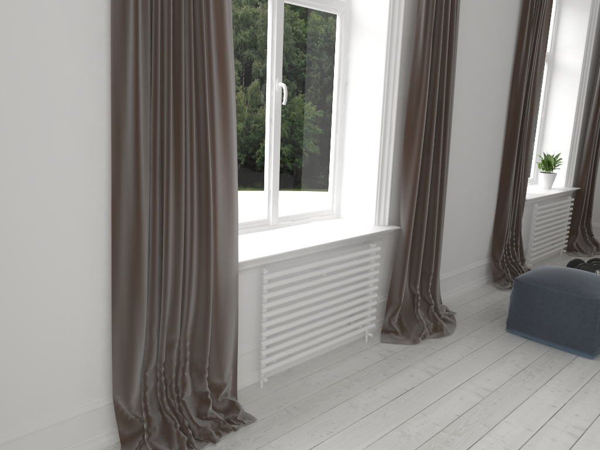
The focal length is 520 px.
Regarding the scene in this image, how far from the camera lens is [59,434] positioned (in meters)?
1.95

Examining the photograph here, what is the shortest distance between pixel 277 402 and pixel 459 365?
42.5 inches

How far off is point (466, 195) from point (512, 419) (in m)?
1.85

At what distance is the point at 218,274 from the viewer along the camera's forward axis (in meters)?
2.15

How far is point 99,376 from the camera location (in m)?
2.03

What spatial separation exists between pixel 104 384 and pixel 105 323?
0.25 m

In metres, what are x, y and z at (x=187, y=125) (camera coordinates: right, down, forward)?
(-0.43, -0.38, 1.98)

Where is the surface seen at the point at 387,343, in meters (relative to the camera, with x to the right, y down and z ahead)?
(0.53, 0.71, 3.11)

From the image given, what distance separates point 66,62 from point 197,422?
1.46 m

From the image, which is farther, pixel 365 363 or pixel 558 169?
pixel 558 169

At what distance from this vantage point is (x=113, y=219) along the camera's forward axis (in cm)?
192

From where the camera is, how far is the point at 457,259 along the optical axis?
3.93m

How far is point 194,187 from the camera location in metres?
2.01

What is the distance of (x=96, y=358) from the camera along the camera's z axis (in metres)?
2.01

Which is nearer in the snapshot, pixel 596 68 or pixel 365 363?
pixel 365 363

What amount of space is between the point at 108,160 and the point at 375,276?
1.84m

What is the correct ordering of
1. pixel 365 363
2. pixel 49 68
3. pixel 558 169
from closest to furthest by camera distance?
1. pixel 49 68
2. pixel 365 363
3. pixel 558 169

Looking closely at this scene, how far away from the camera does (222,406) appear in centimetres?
227

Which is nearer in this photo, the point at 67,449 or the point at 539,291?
the point at 67,449

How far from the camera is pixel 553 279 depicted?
3171 millimetres

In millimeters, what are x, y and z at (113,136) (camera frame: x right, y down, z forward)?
(-669, -318, 1862)

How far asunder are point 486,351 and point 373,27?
2.00 m

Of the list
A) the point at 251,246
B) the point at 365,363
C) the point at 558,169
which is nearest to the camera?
the point at 251,246
